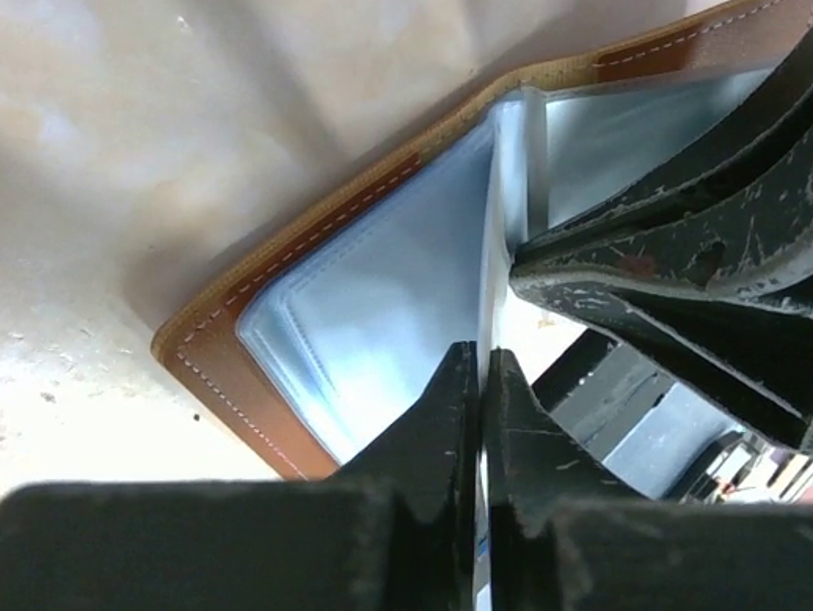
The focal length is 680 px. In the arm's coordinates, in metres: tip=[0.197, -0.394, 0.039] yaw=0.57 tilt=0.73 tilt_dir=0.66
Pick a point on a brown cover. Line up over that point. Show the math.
Brown cover: at (744, 33)
Spot straight below the gripper: (424, 315)
Offset right in the image ≈ 0.094 m
Offset up in the image ≈ 0.043 m
Image right, in the arm's axes = (cos(yaw), sin(yaw)) = (cos(0.57), sin(0.57)) = (0.842, 0.540)
Image up, in the arm's axes = (-sin(yaw), cos(yaw)) = (-0.540, 0.842)
Move = offset right × image right + offset up × image up = 0.094 × (0.842, 0.540) + 0.043 × (-0.540, 0.842) = (0.056, 0.087) m
Target = tip + move = (0.197, -0.394) + (0.056, 0.087) = (0.253, -0.307) m
Distance to move = √(0.056² + 0.087²) = 0.103 m
Lined up before the move (within 0.02 m)? 0.103 ≥ 0.02, so no
